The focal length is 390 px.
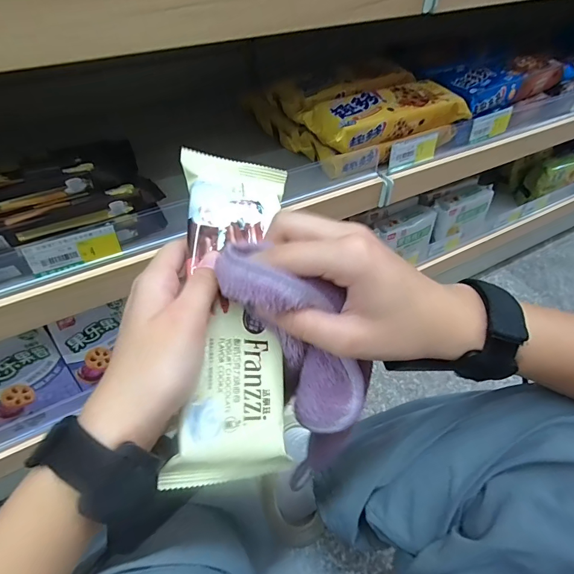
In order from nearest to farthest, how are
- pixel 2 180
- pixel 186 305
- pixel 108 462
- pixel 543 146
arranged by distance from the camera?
pixel 108 462
pixel 186 305
pixel 2 180
pixel 543 146

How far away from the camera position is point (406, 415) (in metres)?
0.427

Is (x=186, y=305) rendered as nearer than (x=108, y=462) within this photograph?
No

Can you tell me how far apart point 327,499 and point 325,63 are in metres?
0.703

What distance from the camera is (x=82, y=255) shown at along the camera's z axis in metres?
0.371

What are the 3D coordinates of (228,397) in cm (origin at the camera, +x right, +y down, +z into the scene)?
(-3.4, 6.4, 22.5)

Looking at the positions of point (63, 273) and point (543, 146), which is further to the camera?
point (543, 146)

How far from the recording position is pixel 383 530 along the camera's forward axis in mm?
381

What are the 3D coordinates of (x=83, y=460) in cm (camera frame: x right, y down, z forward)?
(-9.4, 8.0, 17.9)

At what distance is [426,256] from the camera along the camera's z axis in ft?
2.412

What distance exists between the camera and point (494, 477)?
0.902 ft

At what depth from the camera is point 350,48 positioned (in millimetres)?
684

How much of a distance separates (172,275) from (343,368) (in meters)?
0.124

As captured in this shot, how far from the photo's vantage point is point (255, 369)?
23.7 centimetres

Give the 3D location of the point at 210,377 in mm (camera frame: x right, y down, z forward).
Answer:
(-44, 52, 224)

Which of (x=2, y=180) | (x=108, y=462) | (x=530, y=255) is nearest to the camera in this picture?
(x=108, y=462)

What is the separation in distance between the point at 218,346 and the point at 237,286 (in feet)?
0.137

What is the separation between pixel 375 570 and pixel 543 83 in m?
0.756

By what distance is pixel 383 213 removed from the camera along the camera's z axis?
706 mm

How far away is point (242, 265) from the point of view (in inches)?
8.51

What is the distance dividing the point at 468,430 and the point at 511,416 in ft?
0.125

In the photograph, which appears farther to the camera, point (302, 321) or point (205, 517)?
point (205, 517)

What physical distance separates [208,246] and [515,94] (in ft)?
1.846
